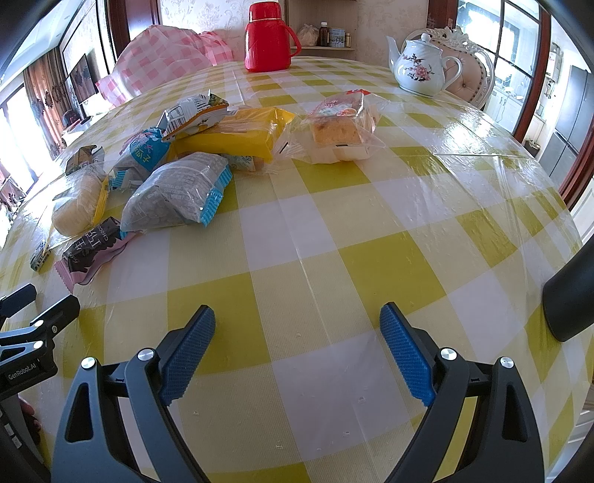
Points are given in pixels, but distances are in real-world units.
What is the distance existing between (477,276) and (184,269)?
202 mm

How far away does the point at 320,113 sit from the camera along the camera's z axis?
0.599 feet

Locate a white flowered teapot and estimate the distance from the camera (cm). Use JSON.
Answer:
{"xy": [419, 68], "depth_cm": 33.1}

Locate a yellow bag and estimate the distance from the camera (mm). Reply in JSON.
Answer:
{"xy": [237, 135], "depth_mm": 159}

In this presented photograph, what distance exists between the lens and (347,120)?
17.2 cm

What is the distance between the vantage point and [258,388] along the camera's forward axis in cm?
9.5

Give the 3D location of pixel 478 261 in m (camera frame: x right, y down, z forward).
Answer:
(0.136, 0.011, 0.134)

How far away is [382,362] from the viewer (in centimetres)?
10.1

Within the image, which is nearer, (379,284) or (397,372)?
(397,372)

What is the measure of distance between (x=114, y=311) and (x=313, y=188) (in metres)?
0.17

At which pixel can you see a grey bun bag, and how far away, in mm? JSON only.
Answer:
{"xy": [176, 193], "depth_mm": 131}

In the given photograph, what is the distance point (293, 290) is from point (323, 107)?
0.563 feet

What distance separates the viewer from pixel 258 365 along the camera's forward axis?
0.10 m

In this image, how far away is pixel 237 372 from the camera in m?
0.10

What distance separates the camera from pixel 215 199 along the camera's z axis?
15.0 centimetres

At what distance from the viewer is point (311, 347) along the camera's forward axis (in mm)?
107

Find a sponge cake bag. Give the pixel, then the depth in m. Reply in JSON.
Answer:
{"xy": [340, 130], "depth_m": 0.177}

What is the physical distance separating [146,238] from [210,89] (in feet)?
1.49

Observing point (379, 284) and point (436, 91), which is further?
point (436, 91)

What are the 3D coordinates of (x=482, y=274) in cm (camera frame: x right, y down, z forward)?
(13.5, 2.0, 12.7)
